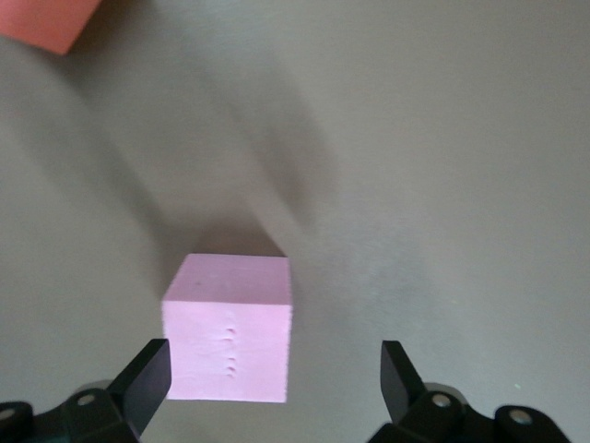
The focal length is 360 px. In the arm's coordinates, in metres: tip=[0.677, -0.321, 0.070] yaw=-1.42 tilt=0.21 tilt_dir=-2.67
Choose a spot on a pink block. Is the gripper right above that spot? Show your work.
Pink block: pixel (230, 337)
Where the gripper would land: (275, 339)
Gap right in the image ~ -0.022 m
Gap up in the image ~ 0.002 m
Image right, in the arm's axes = (cos(yaw), sin(yaw)) = (cos(-1.42), sin(-1.42)) = (0.150, -0.989)
Image up, in the arm's axes = (-sin(yaw), cos(yaw)) = (0.989, 0.150)
Move = gap right * image right + gap up * image up = -0.022 * (0.150, -0.989) + 0.002 * (0.989, 0.150) = (-0.001, 0.022) m
Target = tip + move = (0.677, -0.321) + (-0.001, 0.022) = (0.676, -0.299) m
Distance to move = sqrt((-0.001)**2 + 0.022**2) = 0.022 m
Lined up (within 0.02 m)? 0.022 >= 0.02, so no
